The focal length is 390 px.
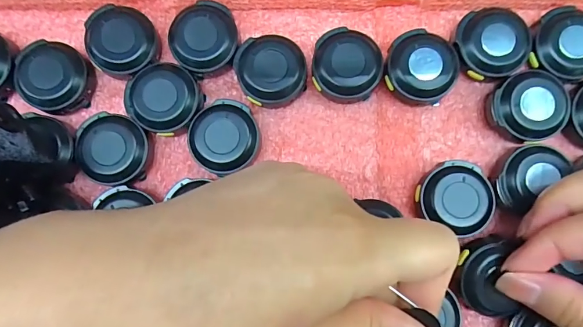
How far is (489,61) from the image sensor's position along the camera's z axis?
0.16 m

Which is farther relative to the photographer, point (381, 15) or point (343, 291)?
point (381, 15)

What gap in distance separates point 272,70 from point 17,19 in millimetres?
119

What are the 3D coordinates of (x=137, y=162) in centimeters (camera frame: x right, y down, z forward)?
(-6.2, 0.0, 15.7)

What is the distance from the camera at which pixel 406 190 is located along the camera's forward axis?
0.541ft

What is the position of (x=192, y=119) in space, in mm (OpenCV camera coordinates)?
(-40, -18, 158)

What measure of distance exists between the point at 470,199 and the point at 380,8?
9.1 cm

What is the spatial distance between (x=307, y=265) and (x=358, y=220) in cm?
1.8

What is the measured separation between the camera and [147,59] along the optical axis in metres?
0.16

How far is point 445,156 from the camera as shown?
16.8 cm

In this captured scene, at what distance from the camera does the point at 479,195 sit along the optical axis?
0.501 ft

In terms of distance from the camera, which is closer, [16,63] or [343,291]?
[343,291]

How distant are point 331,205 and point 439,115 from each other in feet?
0.31

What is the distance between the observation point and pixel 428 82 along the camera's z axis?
0.519ft

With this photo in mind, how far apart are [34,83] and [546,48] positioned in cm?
21.1

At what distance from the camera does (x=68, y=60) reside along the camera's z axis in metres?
0.16

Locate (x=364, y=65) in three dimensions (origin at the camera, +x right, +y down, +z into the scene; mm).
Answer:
(30, -40, 158)

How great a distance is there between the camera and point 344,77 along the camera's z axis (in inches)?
6.25

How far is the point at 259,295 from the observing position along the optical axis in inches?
3.44

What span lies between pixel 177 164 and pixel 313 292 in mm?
100
